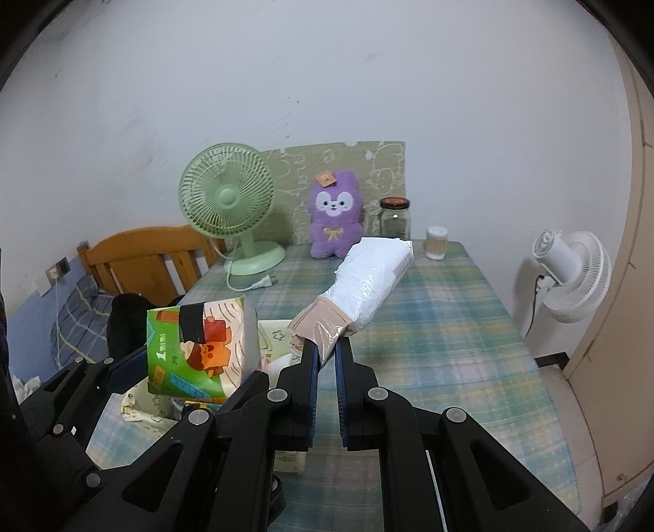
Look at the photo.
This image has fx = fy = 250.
Distance, the spot at pixel 256,382 to the spot at pixel 314,289 in mm?
Answer:
~411 millimeters
Camera distance of the spot at pixel 443,235 in mm?
Answer:
~547 millimeters
the spot at pixel 256,382 further from lens than the spot at pixel 347,258
Yes or no?
Answer:
no
Give me the depth of the spot at pixel 447,166. (in mm)
Answer:
~565 millimeters
What's the depth of the spot at pixel 314,289 in this frame in mm?
Answer:
~523 millimeters
The spot at pixel 122,207: less than 1500 millimeters from camera? Yes or no?
Answer:
yes
